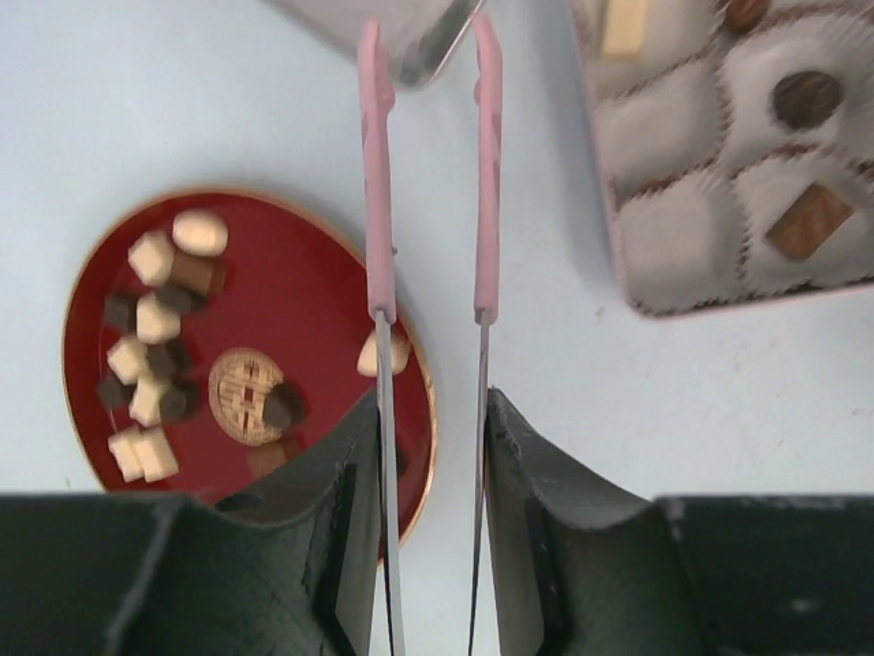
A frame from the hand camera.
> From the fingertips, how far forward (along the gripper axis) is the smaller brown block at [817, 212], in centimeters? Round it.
12 centimeters forward.
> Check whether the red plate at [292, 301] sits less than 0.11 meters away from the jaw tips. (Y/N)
N
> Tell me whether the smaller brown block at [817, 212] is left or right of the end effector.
Right!
